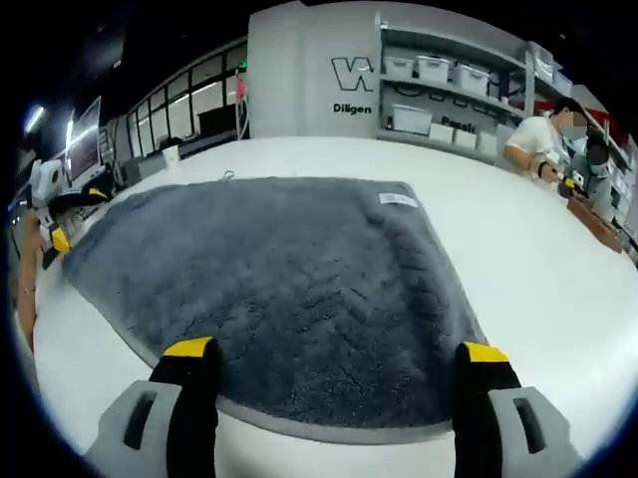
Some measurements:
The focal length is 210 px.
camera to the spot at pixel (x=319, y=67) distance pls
~72.7 in
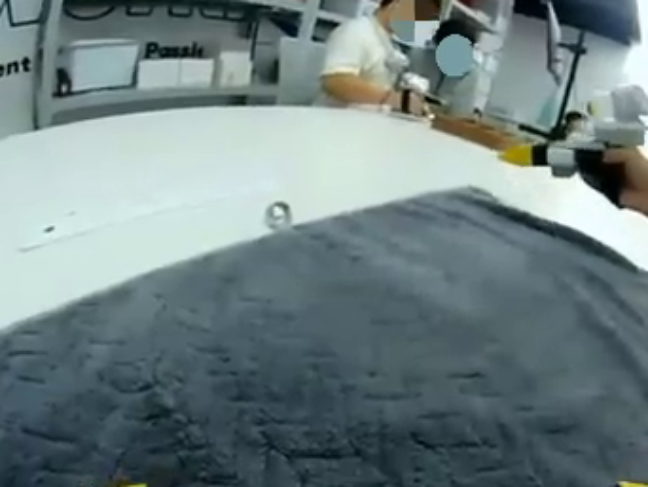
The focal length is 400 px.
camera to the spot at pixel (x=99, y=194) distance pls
~14.4 in
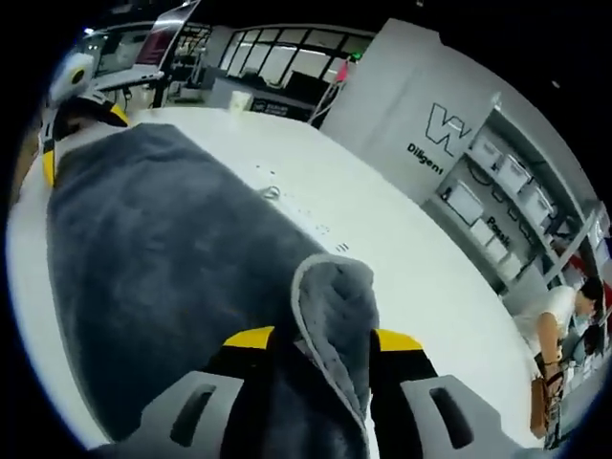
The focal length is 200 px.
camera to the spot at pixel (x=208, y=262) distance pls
~7.2 in
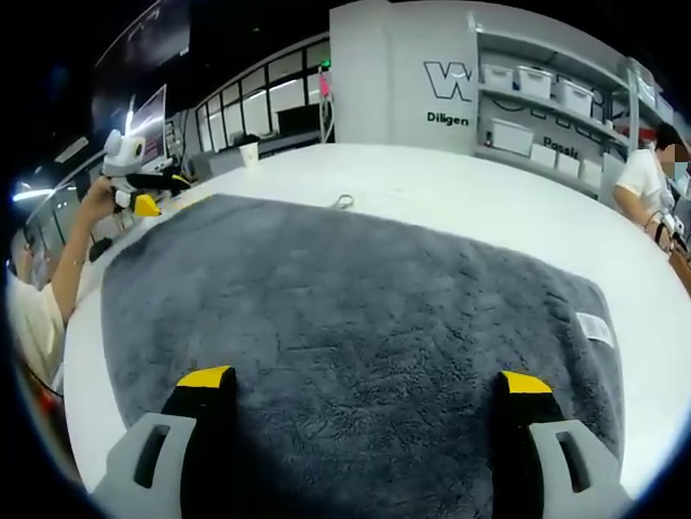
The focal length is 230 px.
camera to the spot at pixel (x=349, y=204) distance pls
~12.6 in
